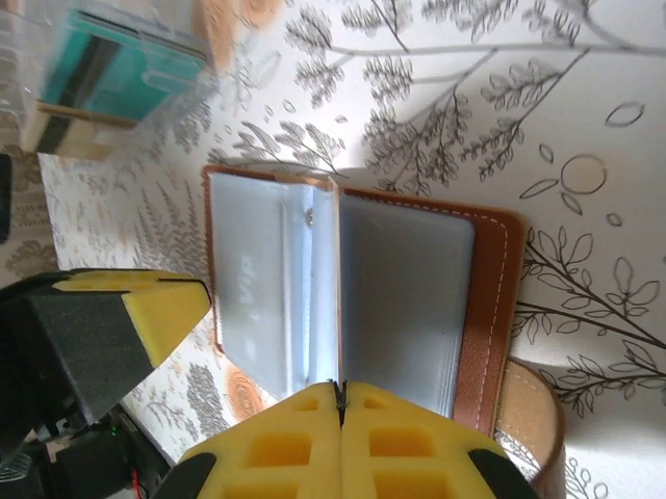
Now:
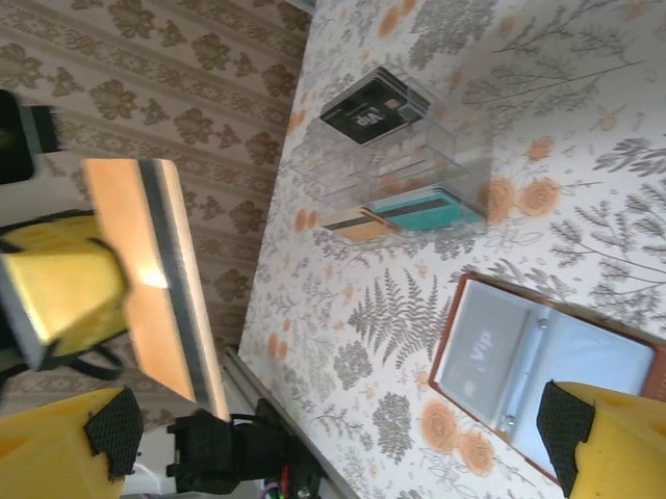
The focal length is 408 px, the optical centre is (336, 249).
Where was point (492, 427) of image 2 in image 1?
hidden
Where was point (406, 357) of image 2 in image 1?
hidden
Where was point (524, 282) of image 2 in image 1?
[278, 152]
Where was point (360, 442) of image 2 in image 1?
[187, 431]
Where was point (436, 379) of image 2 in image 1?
[219, 341]
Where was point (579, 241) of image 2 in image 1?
[328, 43]
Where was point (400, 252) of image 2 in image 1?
[146, 159]
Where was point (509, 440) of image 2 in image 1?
hidden
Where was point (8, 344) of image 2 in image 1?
out of view
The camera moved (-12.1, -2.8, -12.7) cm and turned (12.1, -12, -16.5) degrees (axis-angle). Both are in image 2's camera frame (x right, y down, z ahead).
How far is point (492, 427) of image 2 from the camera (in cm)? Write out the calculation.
Match in image 1: hidden, so can't triangulate
Depth ≈ 28.9 cm
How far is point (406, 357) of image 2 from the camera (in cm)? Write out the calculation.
Match in image 1: hidden, so can't triangulate
Depth ≈ 39.1 cm
